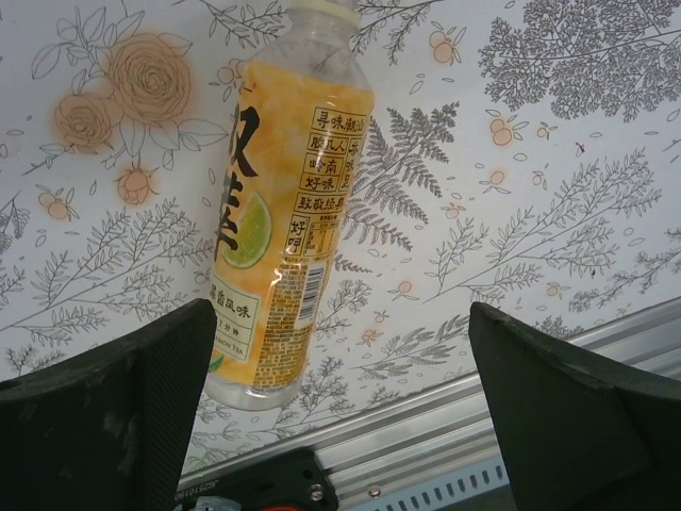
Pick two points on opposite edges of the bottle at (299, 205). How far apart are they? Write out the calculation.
True size ≈ 5.6 cm
Endpoints: (225, 192), (344, 213)
Size in the image = √((344 - 225)² + (213 - 192)²) = 121 px
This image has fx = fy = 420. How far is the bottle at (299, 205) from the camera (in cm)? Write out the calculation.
Distance from the camera = focal length · true size / size in the image = 420 · 5.6 / 121 = 19.4 cm
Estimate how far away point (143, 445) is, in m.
0.090
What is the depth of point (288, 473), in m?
0.317
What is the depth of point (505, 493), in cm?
36.9
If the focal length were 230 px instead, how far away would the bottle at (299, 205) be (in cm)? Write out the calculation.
Distance from the camera = focal length · true size / size in the image = 230 · 5.6 / 121 = 10.6 cm
